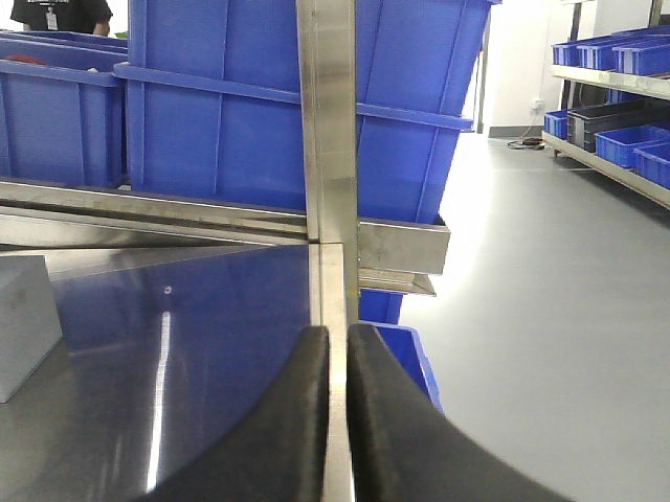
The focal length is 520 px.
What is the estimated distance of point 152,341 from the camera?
44.4 cm

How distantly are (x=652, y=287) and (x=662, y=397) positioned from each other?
32.08 inches

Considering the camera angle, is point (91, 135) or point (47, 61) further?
point (47, 61)

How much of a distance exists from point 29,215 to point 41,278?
0.958 feet

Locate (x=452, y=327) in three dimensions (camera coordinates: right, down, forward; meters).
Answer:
(0.454, 0.343, 1.943)

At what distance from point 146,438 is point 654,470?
1386 millimetres

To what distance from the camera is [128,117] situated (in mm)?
706

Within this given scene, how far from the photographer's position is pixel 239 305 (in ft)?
1.65

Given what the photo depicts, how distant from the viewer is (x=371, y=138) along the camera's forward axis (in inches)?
27.95

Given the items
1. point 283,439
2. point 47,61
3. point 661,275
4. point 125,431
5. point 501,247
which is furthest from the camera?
point 501,247

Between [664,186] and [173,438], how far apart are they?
3143mm

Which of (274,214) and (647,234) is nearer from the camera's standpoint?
(274,214)

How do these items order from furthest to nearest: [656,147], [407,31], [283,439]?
[656,147] → [407,31] → [283,439]

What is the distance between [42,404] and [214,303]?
175 mm

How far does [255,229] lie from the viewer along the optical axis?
0.70 meters

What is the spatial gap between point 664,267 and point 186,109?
2.43 meters

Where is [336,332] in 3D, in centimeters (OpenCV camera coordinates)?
(0.4, 8.4, 45.5)

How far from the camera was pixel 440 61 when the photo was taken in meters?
0.68

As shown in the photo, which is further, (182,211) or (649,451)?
(649,451)

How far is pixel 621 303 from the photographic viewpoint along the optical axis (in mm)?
2079

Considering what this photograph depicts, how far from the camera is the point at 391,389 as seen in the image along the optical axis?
87 millimetres

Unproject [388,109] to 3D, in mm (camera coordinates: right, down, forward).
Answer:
(76, -169, 684)

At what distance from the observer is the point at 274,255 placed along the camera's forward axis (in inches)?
24.51
